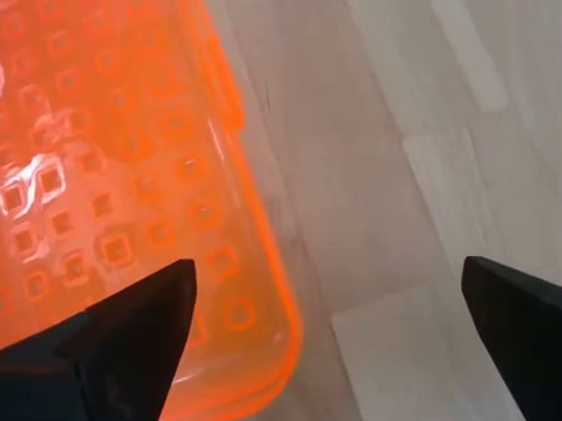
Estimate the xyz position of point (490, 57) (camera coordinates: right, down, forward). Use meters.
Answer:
(0.082, -0.060, 0.151)

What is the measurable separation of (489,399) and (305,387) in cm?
6.2

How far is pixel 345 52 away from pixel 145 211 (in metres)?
0.099

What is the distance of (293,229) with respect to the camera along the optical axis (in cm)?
14.5

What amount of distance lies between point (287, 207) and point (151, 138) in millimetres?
58

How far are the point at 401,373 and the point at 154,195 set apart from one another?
0.107 metres

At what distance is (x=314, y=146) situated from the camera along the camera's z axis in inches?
5.93

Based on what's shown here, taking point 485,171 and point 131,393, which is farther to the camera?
point 485,171

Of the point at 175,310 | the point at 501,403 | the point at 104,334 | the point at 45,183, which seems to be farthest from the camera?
the point at 45,183

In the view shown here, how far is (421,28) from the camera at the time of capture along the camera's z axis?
15.6 cm

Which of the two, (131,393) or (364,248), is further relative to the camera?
(364,248)

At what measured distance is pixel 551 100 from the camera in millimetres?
145

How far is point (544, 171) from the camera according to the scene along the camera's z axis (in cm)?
14.0

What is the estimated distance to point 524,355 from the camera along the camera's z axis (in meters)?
0.084

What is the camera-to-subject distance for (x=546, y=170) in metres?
0.140

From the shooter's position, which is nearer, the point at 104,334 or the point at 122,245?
the point at 104,334

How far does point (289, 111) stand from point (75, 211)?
8.8 cm

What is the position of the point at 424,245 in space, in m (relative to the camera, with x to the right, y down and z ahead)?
(0.051, 0.013, 0.140)

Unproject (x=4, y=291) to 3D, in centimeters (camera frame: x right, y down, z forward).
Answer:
(-9.9, 2.9, 14.6)

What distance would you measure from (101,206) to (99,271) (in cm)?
2.4

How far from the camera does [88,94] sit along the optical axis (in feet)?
0.519

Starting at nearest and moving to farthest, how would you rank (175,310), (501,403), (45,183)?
(175,310) < (501,403) < (45,183)

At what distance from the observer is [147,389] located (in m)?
0.082
